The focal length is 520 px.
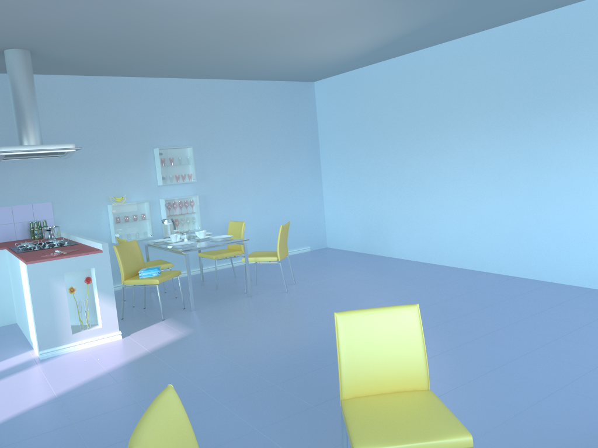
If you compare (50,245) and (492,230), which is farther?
(492,230)

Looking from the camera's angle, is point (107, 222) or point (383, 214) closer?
point (107, 222)

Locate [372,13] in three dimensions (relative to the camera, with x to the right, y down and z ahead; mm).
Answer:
(612, -1763, 4325)

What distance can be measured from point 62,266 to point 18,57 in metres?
1.95

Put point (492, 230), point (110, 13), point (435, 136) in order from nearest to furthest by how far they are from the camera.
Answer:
point (110, 13), point (492, 230), point (435, 136)

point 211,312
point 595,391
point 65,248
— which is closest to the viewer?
point 595,391

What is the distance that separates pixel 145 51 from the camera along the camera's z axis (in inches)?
195

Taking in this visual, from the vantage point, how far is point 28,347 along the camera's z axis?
166 inches

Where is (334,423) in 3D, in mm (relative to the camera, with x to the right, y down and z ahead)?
(179, 996, 2586)

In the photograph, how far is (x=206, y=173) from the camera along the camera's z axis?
6.77 meters

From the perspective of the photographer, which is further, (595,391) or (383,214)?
(383,214)

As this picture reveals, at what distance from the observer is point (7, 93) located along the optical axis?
543 centimetres

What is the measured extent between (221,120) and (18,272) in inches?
133

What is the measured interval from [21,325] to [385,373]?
13.0ft

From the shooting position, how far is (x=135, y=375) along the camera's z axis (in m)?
3.43

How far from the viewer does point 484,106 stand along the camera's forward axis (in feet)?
17.4

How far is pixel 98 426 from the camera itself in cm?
276

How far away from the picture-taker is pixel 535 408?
2567mm

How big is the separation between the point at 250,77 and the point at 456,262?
356cm

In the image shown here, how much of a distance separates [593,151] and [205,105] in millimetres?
4472

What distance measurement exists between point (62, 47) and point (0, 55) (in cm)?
59

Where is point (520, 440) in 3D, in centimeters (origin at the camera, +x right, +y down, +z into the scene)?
(98, 96, 229)

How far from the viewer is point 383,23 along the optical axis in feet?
15.3
